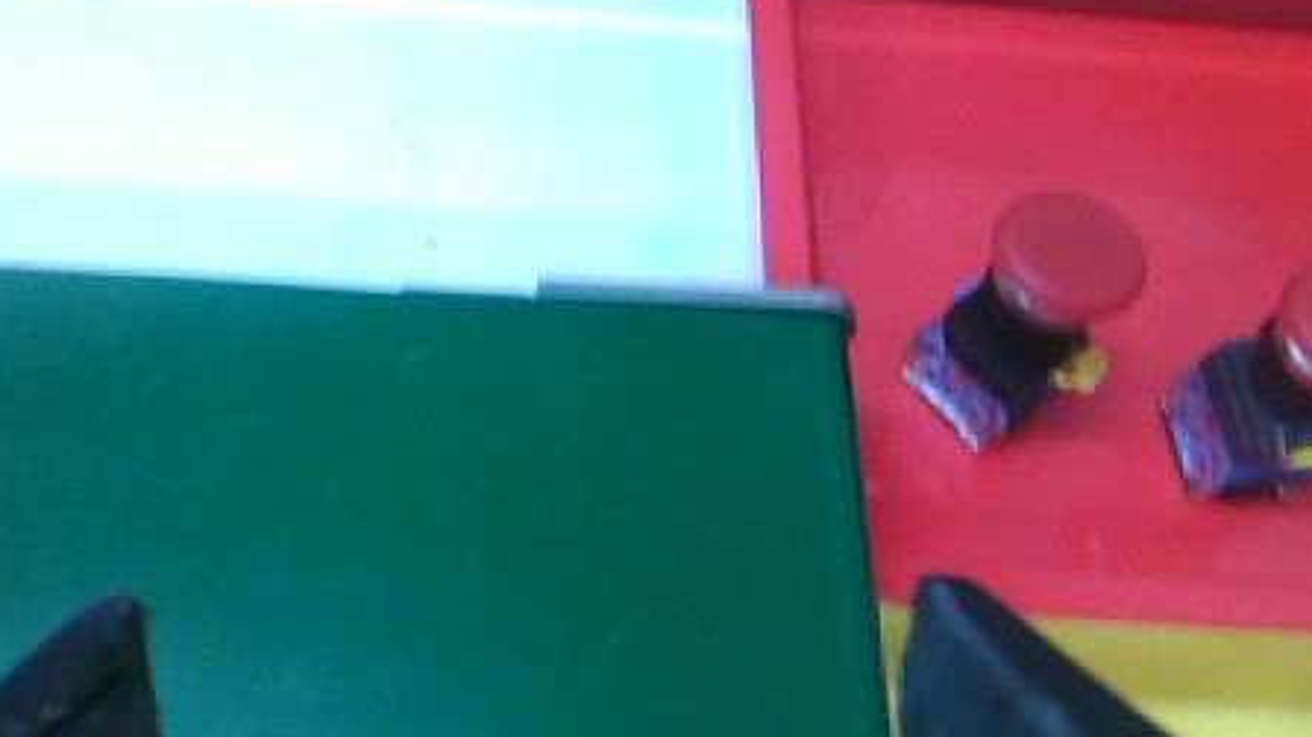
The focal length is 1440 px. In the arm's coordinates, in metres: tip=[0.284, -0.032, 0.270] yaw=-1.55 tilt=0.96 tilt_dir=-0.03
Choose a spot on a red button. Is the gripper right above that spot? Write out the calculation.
Red button: at (1069, 256)
Spot straight below the gripper: below the picture
Gap right in the picture: about 0.141 m
Gap up in the picture: about 0.170 m
Picture right, in the arm's axes = (cos(yaw), sin(yaw)) = (cos(-1.55), sin(-1.55)) = (0.021, -1.000)
Picture up, in the arm's axes = (-sin(yaw), cos(yaw)) = (1.000, 0.021)
Move = gap right * picture right + gap up * picture up = 0.141 * (0.021, -1.000) + 0.170 * (1.000, 0.021) = (0.173, -0.137) m
Goal = tip + move = (0.284, -0.032) + (0.173, -0.137) = (0.457, -0.169) m
Length of the move = sqrt(0.173^2 + (-0.137)^2) = 0.221 m
Lined up (within 0.02 m)? 0.221 >= 0.02, so no
